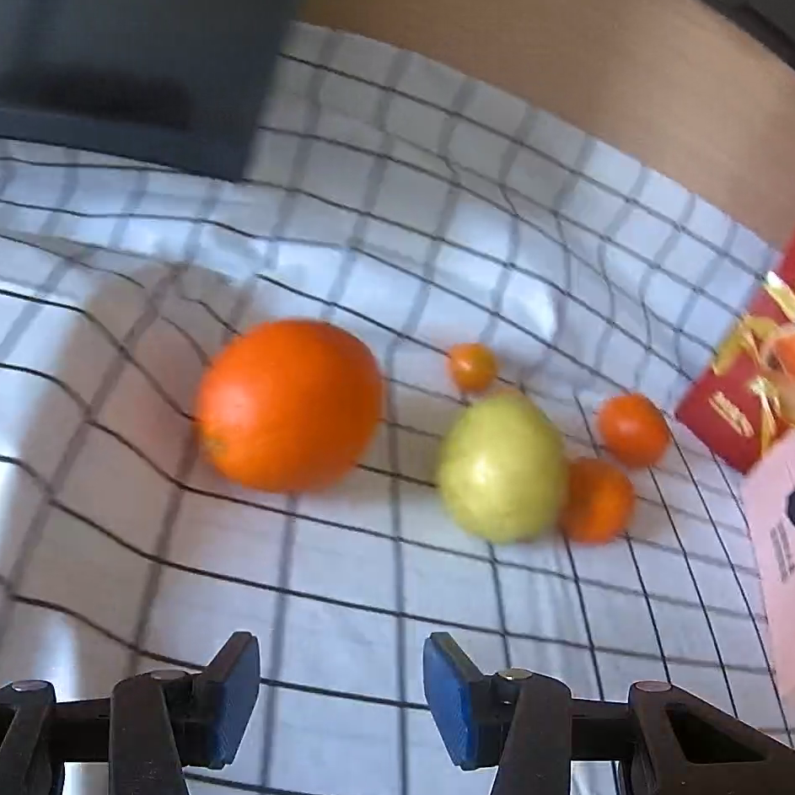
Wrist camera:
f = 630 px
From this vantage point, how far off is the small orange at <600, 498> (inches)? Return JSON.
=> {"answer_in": 11.5}
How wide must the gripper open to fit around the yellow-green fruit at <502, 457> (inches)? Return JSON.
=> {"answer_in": 2.3}
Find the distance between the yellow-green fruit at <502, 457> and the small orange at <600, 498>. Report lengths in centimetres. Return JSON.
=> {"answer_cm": 7.2}
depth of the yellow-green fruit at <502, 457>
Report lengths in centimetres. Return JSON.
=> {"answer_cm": 25.8}
